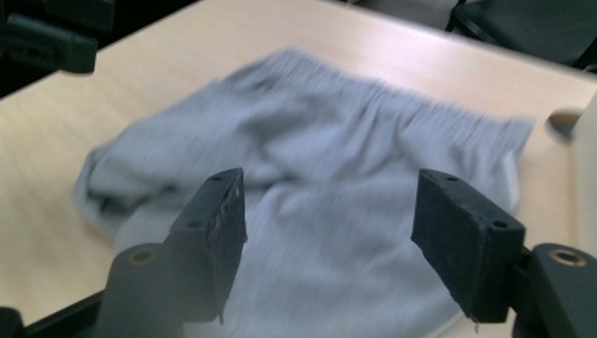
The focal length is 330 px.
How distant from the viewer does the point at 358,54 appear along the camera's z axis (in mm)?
408

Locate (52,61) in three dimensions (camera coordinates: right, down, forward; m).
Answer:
(-0.141, -0.061, 0.190)

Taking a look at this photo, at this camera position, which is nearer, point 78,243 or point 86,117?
point 78,243

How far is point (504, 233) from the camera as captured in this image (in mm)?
68

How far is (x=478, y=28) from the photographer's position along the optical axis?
86.8cm

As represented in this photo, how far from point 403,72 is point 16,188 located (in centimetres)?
41.8

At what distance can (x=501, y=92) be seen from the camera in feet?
1.111

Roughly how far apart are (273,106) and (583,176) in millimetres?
261

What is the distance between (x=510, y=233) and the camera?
6.8cm

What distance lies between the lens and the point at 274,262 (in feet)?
0.755

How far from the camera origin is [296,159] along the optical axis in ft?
0.924

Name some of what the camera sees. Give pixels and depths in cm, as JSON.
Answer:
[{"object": "shorts", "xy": [322, 165], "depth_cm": 27.9}]

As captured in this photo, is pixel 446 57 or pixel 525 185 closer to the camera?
pixel 525 185

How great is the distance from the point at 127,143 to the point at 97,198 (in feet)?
0.165

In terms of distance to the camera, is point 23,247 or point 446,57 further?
point 446,57

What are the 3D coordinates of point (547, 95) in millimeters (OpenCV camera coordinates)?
(249, -74, 330)

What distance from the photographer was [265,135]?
0.300 metres

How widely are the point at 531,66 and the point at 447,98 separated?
0.111 m
